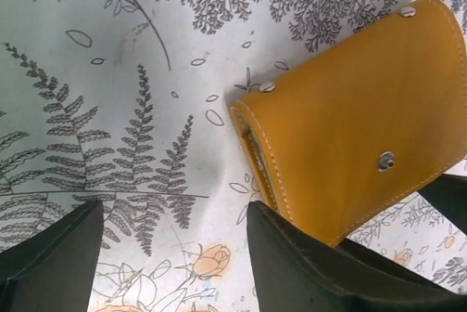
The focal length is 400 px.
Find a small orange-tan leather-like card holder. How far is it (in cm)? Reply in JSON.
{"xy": [354, 130], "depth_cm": 15.6}
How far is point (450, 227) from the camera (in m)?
0.259
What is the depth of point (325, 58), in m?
0.156
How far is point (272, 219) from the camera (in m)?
0.121
